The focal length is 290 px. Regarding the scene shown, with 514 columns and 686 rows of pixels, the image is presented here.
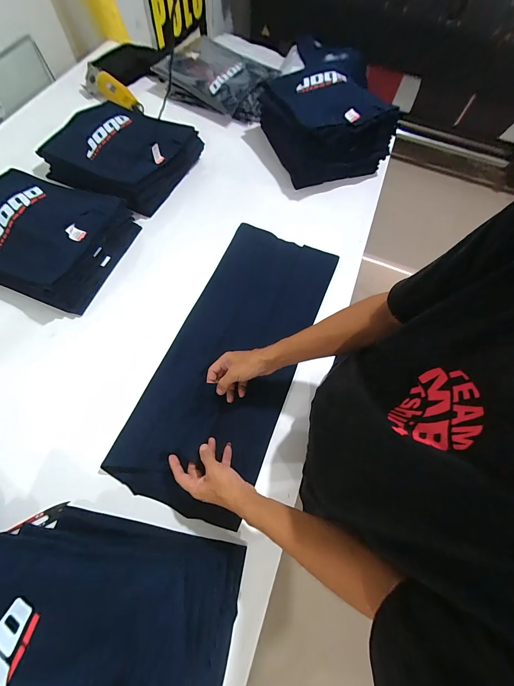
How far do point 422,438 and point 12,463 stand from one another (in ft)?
2.356

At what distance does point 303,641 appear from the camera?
1167mm

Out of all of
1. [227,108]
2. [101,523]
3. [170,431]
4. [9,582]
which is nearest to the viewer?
[9,582]

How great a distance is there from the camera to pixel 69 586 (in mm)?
405

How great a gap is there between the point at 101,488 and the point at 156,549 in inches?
6.23

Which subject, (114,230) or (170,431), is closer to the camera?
(170,431)

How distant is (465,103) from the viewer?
1.947 meters

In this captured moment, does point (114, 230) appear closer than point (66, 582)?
No

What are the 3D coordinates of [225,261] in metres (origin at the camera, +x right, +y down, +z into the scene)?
(-0.083, -0.216, 0.758)

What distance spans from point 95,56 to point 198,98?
50.2 centimetres

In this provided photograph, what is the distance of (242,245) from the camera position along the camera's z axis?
2.521 feet

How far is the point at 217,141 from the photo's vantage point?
951mm

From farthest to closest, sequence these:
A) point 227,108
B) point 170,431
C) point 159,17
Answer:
point 159,17 → point 227,108 → point 170,431

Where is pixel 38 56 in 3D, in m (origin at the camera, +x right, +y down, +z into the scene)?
(-0.809, -1.060, 1.060)

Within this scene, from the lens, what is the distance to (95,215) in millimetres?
699

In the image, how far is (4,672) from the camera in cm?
33.5

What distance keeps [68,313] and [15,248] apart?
0.624ft

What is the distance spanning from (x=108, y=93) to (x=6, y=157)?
15.85 inches

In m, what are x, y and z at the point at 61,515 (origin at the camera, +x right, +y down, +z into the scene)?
(-0.340, 0.301, 0.498)

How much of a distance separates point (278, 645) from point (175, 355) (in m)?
1.303

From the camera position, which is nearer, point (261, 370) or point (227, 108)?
point (261, 370)

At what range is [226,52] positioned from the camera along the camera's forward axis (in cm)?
106.2

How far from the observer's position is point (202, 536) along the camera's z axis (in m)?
0.517
